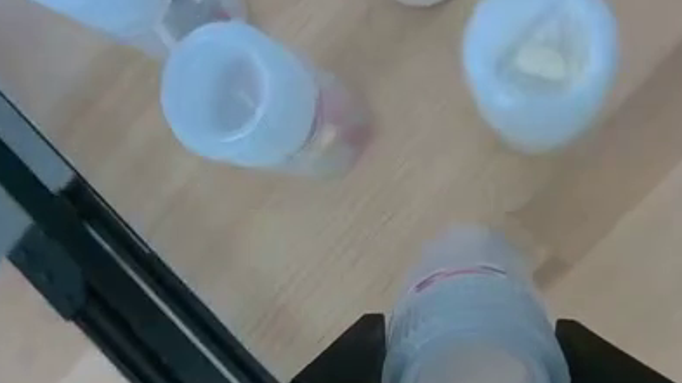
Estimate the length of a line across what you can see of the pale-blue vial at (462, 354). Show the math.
Actual size ≈ 2.8 cm
Edges: (387, 354), (563, 354)
Apparent size = 563 - 387 = 176 px
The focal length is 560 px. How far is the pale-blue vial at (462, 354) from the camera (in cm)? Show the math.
Depth = focal length * actual size / apparent size = 560 * 2.8 / 176 = 8.9 cm
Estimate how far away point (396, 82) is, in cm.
18.1
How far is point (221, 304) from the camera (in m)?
0.198
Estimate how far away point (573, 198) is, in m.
0.314
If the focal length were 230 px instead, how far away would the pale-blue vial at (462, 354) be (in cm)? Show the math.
Depth = focal length * actual size / apparent size = 230 * 2.8 / 176 = 3.7 cm
